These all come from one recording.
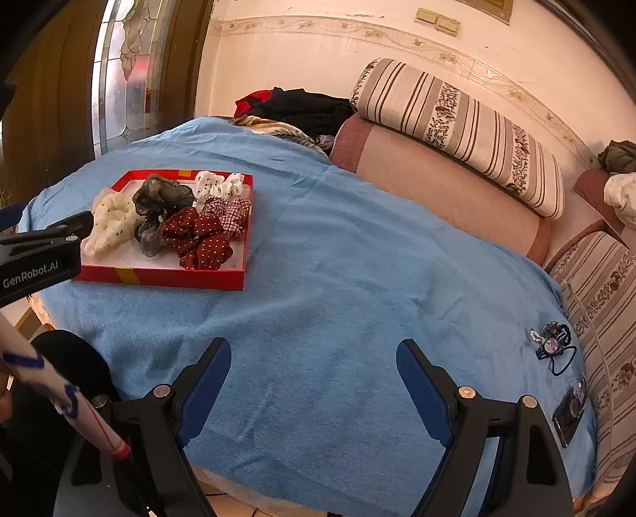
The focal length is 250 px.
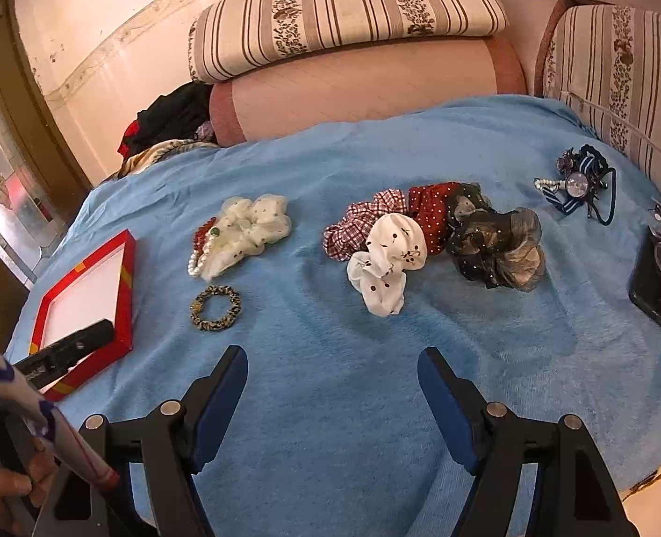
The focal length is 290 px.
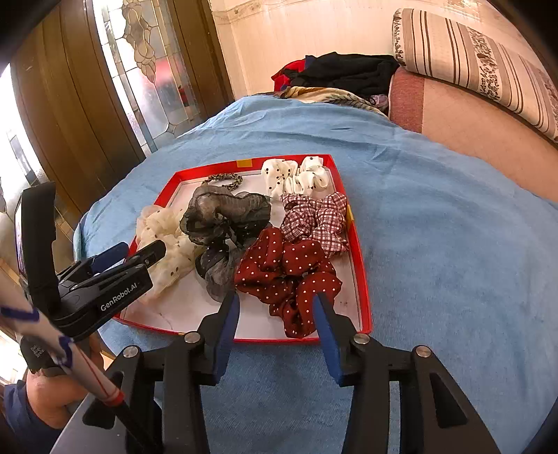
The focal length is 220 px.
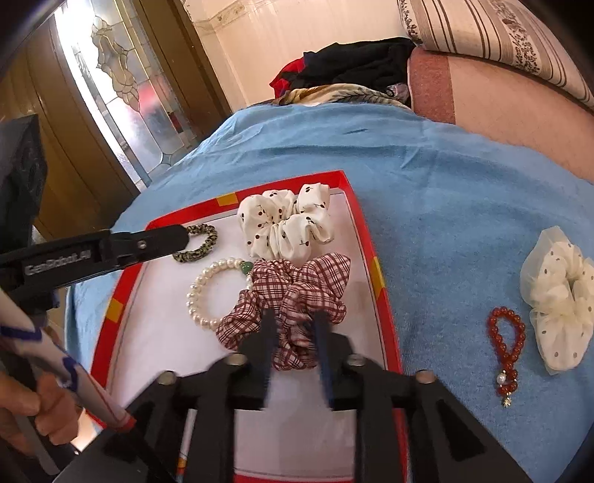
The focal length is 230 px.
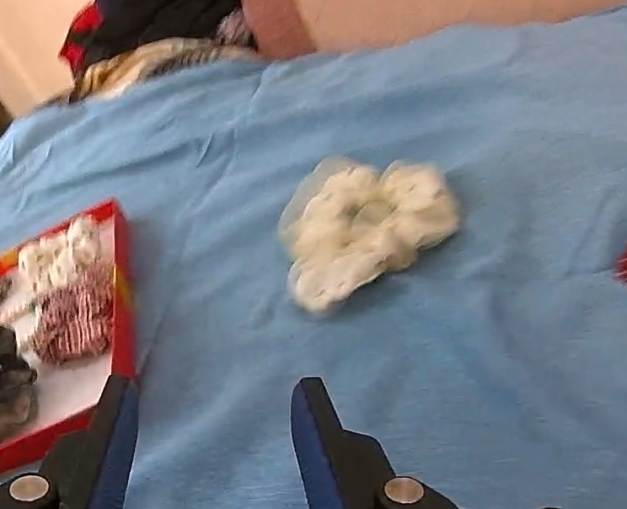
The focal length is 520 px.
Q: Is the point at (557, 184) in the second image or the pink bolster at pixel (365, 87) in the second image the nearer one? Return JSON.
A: {"estimate": "point at (557, 184) in the second image"}
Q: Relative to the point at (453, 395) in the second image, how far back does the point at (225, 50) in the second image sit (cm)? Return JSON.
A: {"estimate_cm": 39.6}
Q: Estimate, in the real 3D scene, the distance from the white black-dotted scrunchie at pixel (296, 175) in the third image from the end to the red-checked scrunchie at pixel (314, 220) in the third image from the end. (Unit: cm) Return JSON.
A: {"estimate_cm": 9.1}
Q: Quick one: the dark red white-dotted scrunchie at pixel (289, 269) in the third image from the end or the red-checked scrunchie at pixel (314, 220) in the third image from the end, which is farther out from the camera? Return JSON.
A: {"estimate": "red-checked scrunchie"}
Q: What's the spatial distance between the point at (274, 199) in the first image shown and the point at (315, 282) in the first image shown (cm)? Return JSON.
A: {"estimate_cm": 20.5}
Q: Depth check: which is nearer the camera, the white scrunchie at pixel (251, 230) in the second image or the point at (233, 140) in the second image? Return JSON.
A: {"estimate": "white scrunchie at pixel (251, 230) in the second image"}
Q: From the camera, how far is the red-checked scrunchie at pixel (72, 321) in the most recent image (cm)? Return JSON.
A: {"estimate_cm": 35.0}
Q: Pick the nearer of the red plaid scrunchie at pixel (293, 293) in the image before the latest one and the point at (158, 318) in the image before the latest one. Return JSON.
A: {"estimate": "red plaid scrunchie at pixel (293, 293) in the image before the latest one"}
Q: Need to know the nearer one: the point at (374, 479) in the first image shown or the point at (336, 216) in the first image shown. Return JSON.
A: {"estimate": "point at (374, 479) in the first image shown"}
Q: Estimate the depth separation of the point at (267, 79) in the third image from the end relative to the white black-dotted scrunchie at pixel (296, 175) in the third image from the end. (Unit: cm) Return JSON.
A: {"estimate_cm": 61.1}
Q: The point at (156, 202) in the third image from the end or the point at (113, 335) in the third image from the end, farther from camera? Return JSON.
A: {"estimate": "point at (156, 202) in the third image from the end"}
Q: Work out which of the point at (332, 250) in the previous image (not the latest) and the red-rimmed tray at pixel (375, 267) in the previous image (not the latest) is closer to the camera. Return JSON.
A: {"estimate": "red-rimmed tray at pixel (375, 267) in the previous image (not the latest)"}
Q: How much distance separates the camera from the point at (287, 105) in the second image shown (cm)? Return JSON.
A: {"estimate_cm": 58.0}
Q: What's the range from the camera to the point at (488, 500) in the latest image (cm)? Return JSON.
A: {"estimate_cm": 20.4}
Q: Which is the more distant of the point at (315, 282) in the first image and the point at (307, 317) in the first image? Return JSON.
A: {"estimate": "point at (315, 282) in the first image"}
